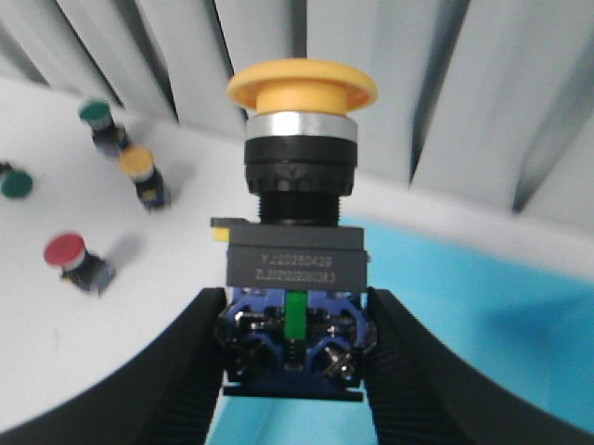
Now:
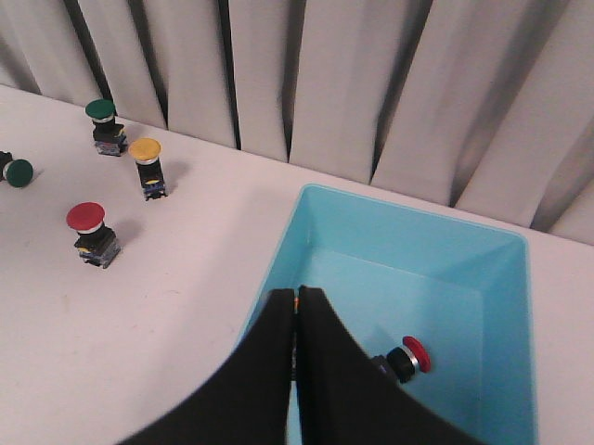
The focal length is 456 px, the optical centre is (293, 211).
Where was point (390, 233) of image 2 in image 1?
[423, 266]
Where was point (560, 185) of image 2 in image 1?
out of view
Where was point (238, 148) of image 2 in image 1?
hidden
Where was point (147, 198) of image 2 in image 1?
[148, 210]
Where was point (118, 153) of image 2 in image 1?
[119, 153]
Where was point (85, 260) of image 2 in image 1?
[78, 289]
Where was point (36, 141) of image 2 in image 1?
[38, 141]
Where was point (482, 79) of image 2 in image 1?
[555, 65]
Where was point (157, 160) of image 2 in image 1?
[151, 171]
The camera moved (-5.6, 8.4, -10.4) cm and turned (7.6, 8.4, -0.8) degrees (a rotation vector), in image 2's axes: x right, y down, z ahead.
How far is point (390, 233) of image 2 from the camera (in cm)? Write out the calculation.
Match in image 1: (423, 266)
Lens distortion: small
Corrected for the turn = (423, 266) rotated by (-7.6, -8.4, 0.8) degrees = (354, 328)
Shift in y = 328 - 233 = 95 px
Pixels from centre = 328 - 211 = 117 px
Depth = (focal length * move down - pixels from centre * move ahead) / shift = (456 * 8.4 - 117 * (-10.4)) / 95 = (3830.4 - (-1216.8)) / 95 = 5047.2 / 95 = 53.1 cm
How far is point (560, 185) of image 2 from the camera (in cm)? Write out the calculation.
Match in image 1: out of view, so can't triangulate
Depth ≈ 57.9 cm
